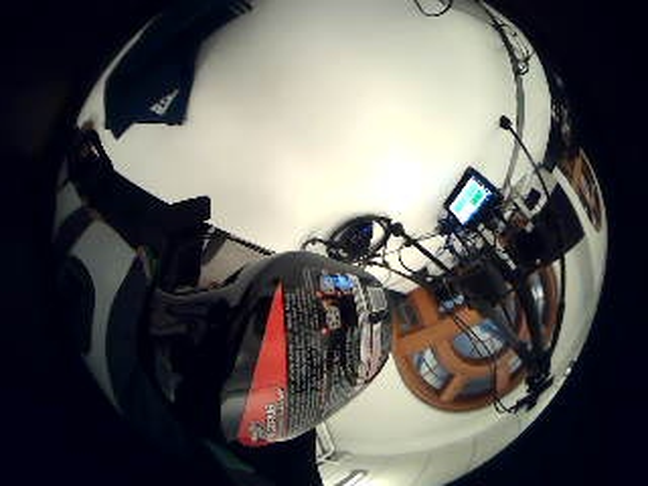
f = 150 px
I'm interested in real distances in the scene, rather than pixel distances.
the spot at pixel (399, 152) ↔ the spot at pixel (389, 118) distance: 6.0 centimeters
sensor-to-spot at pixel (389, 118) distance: 15.4 centimeters
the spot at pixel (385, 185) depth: 24.2 centimeters
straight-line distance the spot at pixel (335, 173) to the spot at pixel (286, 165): 6.7 centimeters
